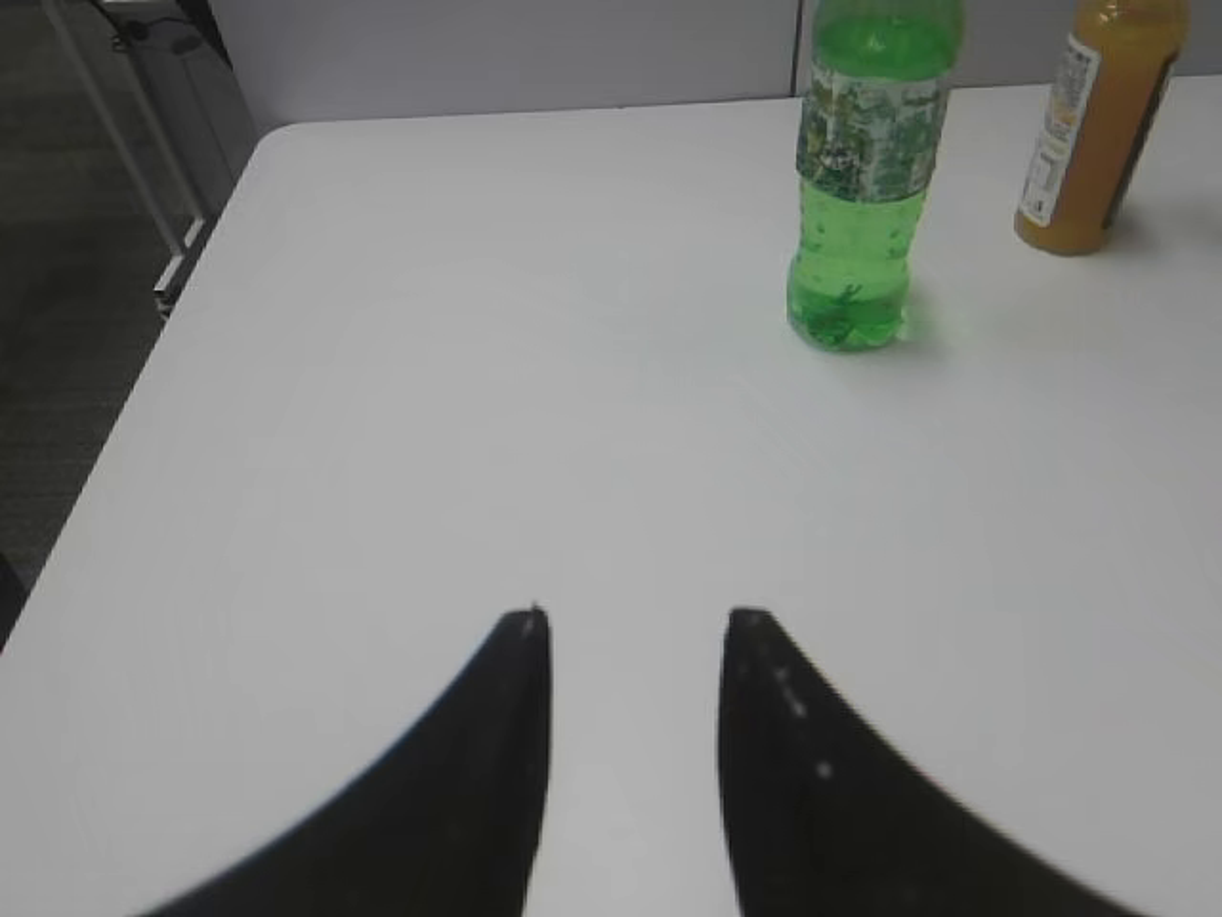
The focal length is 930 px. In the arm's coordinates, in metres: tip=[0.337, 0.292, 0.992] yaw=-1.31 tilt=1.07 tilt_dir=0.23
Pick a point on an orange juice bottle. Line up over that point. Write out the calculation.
Orange juice bottle: pixel (1127, 42)
Where the gripper would land: below the image
Error right in the image ≈ 0.232 m
Error up in the image ≈ 0.365 m
Image right, in the arm's axes = (cos(yaw), sin(yaw)) = (cos(-1.31), sin(-1.31)) = (0.258, -0.966)
Image up, in the arm's axes = (-sin(yaw), cos(yaw)) = (0.966, 0.258)
Move = error right · image right + error up · image up = 0.232 · (0.258, -0.966) + 0.365 · (0.966, 0.258) = (0.412, -0.130) m
New position = tip + move = (0.337, 0.292) + (0.412, -0.130) = (0.749, 0.162) m
Length of the move = √(0.412² + (-0.130)²) = 0.432 m
Lined up already (within 0.02 m)? 0.432 ≥ 0.02, so no
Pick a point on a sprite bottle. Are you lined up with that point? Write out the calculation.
Sprite bottle: pixel (884, 52)
Where the gripper would land: below the image
Error right in the image ≈ 0.101 m
Error up in the image ≈ 0.295 m
Image right, in the arm's axes = (cos(yaw), sin(yaw)) = (cos(-1.31), sin(-1.31)) = (0.258, -0.966)
Image up, in the arm's axes = (-sin(yaw), cos(yaw)) = (0.966, 0.258)
Move = error right · image right + error up · image up = 0.101 · (0.258, -0.966) + 0.295 · (0.966, 0.258) = (0.311, -0.021) m
New position = tip + move = (0.337, 0.292) + (0.311, -0.021) = (0.648, 0.271) m
Length of the move = √(0.311² + (-0.021)²) = 0.312 m
Lined up (within 0.02 m)? 0.312 ≥ 0.02, so no
